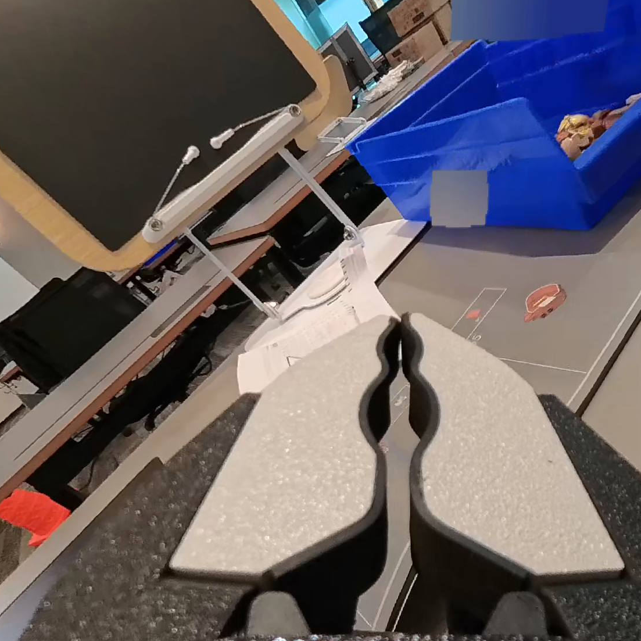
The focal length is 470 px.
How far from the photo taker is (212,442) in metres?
0.086

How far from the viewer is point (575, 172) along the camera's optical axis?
264 mm

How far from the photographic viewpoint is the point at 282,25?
55.0 centimetres

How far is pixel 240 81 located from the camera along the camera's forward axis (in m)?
0.537

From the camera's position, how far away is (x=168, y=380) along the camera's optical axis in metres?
1.881

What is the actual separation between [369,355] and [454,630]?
0.427ft

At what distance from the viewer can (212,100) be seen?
530mm

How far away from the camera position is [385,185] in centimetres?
50.3

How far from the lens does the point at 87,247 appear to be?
500mm

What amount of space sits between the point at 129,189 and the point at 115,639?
0.503m

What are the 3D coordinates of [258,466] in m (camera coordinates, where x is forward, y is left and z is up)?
(0.080, 0.010, -0.025)

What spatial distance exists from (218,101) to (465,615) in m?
0.521

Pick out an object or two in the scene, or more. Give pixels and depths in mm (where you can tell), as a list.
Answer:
- dark mat [624,313]: 222 mm
- white printed sheet [304,344]

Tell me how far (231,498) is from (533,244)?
1.059 feet

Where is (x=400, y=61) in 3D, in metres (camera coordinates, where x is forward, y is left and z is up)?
(2.588, -0.455, 1.376)
